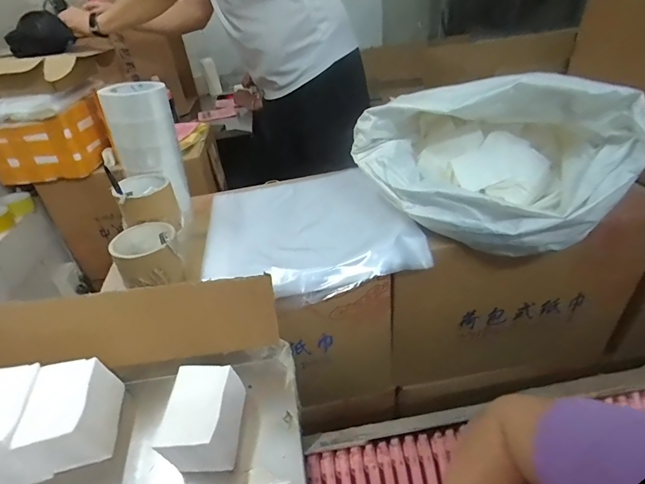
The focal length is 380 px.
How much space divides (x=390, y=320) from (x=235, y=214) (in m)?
0.374

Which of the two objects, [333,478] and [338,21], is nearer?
[333,478]

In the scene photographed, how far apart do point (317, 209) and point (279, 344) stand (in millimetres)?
296

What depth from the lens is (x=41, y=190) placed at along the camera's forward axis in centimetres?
108.7

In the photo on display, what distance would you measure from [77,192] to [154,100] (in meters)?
0.622

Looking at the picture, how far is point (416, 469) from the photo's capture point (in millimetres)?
474

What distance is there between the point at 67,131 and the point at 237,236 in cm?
65.9

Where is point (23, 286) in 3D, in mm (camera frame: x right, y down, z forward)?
(-856, 127, 1044)

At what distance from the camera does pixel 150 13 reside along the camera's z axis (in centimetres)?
107.8

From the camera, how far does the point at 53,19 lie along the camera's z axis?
1030 millimetres

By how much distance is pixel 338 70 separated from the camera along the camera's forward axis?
114.6 centimetres

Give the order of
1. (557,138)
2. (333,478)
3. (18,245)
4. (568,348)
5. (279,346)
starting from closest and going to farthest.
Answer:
(333,478), (279,346), (557,138), (568,348), (18,245)

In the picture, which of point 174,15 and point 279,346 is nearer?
point 279,346

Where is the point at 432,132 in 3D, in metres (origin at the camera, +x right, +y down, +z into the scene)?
(0.215, -0.217, 0.759)

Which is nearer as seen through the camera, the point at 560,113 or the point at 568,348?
the point at 560,113

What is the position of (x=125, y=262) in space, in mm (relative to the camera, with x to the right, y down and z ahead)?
(-296, 30, 553)

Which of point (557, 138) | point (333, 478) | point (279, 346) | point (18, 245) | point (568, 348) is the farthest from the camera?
point (18, 245)

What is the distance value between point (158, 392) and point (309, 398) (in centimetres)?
35.0

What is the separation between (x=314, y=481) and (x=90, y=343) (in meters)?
0.331

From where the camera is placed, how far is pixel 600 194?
1.704 ft

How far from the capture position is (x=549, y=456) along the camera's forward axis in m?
0.343

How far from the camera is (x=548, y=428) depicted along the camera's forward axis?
1.137ft

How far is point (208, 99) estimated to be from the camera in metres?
2.123
